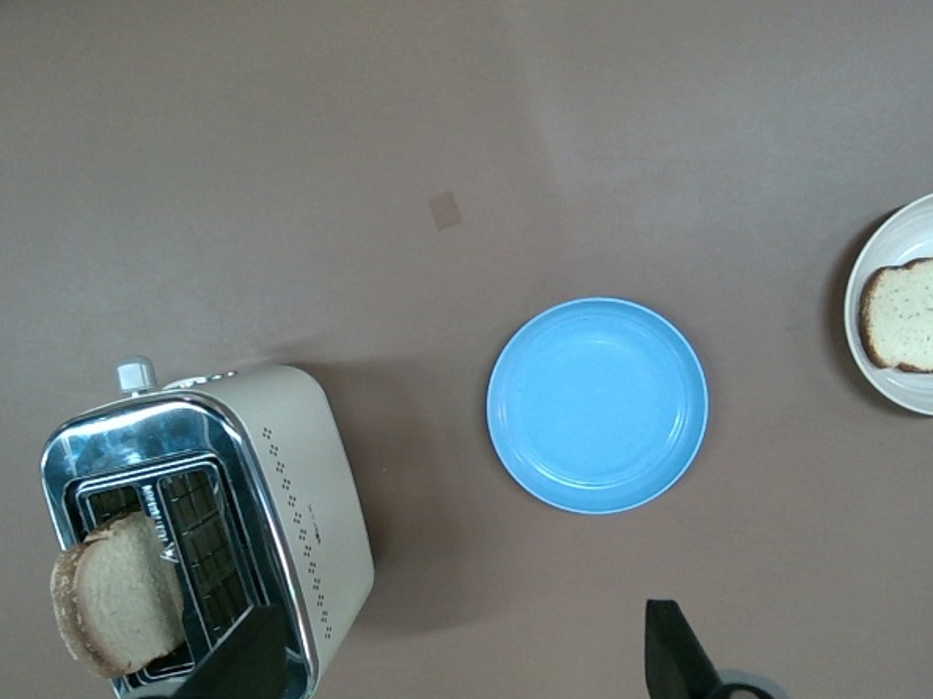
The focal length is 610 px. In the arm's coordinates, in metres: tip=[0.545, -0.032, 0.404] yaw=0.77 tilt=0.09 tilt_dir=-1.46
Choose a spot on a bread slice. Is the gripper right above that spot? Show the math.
Bread slice: at (118, 603)
Spot straight below the gripper: (519, 382)
Error right in the image ≈ -0.258 m
Error up in the image ≈ -0.112 m
Image right, in the arm's axes = (cos(yaw), sin(yaw)) = (cos(0.77), sin(0.77)) = (0.718, 0.696)
Image up, in the arm's axes = (-sin(yaw), cos(yaw)) = (-0.696, 0.718)
Move = error right · image right + error up · image up = -0.258 · (0.718, 0.696) + (-0.112) · (-0.696, 0.718) = (-0.107, -0.260) m
Goal = tip + move = (0.545, -0.032) + (-0.107, -0.260) = (0.438, -0.292) m
Distance to move = √((-0.107)² + (-0.260)²) = 0.281 m
Lined up (within 0.02 m)? 0.281 ≥ 0.02, so no
